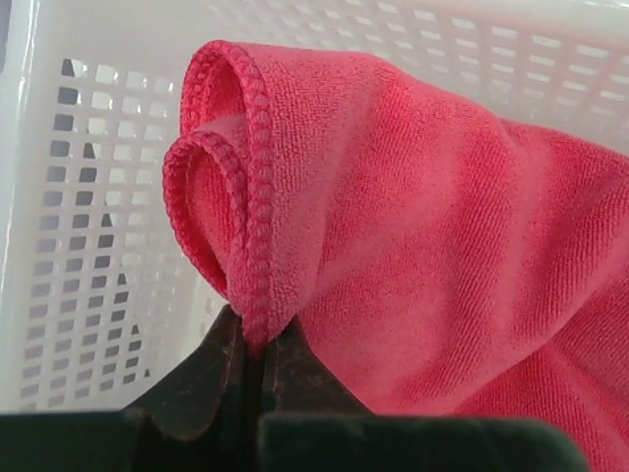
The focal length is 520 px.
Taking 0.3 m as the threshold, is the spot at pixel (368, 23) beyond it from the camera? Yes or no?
No
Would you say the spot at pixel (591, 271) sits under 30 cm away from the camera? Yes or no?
Yes
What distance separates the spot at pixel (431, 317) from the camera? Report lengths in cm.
~17.5 cm
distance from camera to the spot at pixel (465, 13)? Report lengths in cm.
~13.1 cm
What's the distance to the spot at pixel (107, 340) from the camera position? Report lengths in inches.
~10.0 in
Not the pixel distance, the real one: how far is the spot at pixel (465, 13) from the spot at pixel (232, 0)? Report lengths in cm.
~8.3 cm
